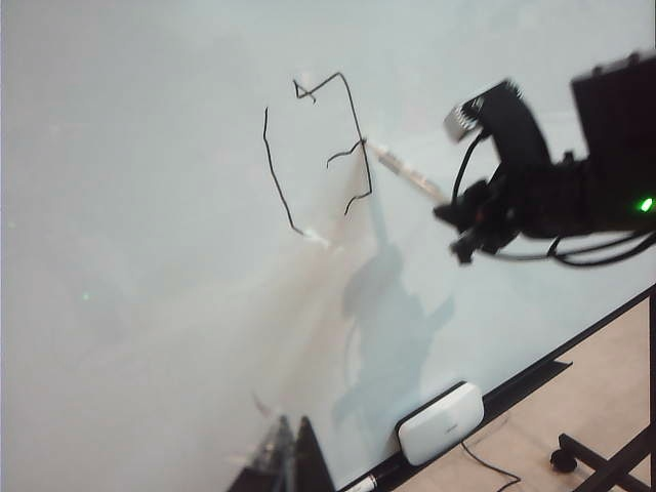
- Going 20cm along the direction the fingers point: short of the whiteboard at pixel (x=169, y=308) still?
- Yes
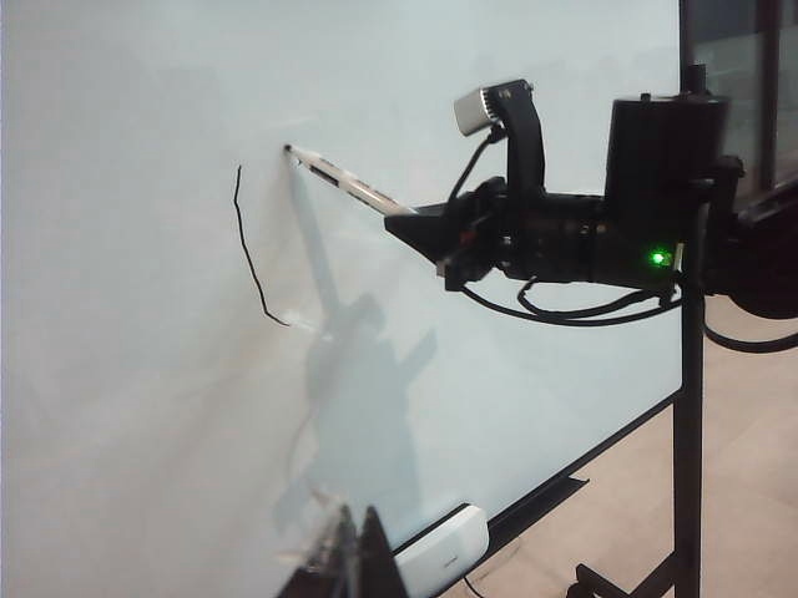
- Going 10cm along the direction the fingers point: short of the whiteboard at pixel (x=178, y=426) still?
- Yes
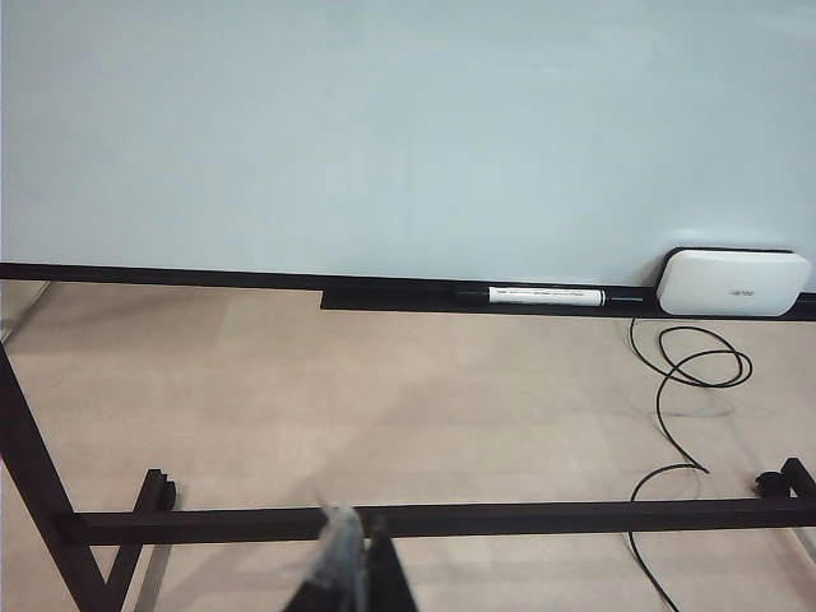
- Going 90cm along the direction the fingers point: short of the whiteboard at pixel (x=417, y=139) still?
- No
